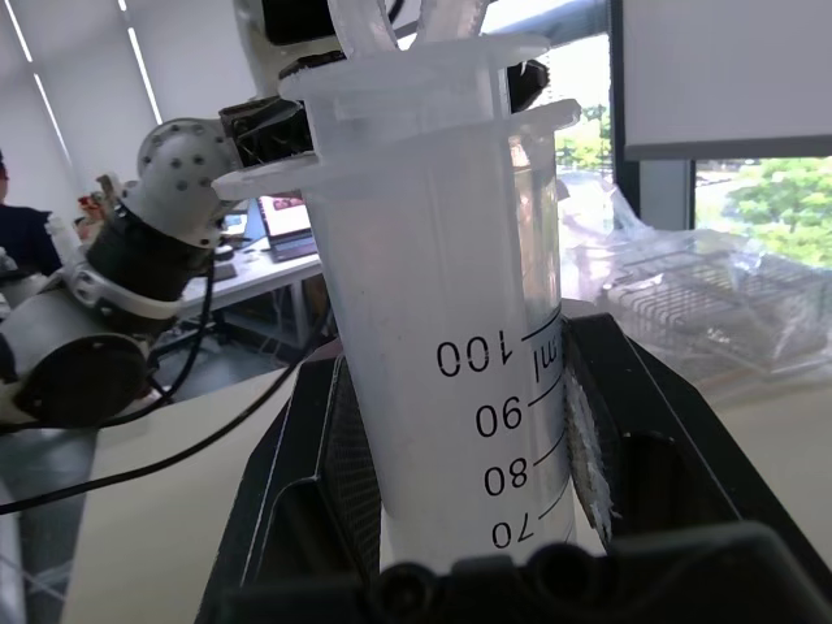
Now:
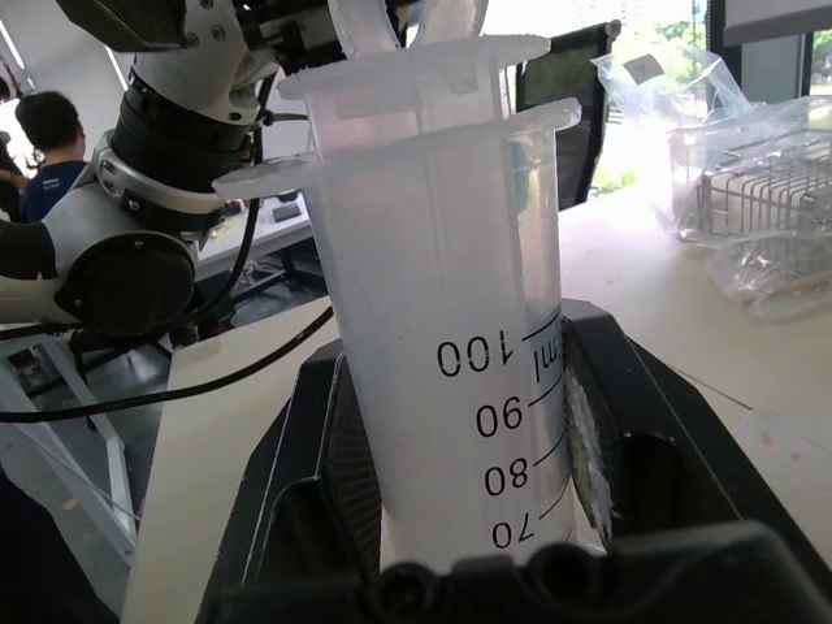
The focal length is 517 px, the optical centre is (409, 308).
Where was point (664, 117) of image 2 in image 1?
[572, 232]
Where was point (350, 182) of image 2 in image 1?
moved
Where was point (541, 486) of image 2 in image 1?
on the gripper
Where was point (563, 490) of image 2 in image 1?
on the gripper
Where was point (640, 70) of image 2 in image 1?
hidden
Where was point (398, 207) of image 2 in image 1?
moved
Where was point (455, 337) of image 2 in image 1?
moved
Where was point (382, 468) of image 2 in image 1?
on the gripper
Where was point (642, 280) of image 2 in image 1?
hidden
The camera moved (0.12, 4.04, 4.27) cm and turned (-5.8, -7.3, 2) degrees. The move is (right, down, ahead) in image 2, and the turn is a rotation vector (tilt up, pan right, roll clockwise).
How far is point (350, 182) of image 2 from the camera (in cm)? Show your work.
In image 1: it moved, so can't triangulate
Estimated depth ≈ 6.6 cm
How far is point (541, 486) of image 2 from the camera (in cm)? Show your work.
In image 1: it moves with the camera, so can't triangulate
Estimated depth ≈ 8.3 cm
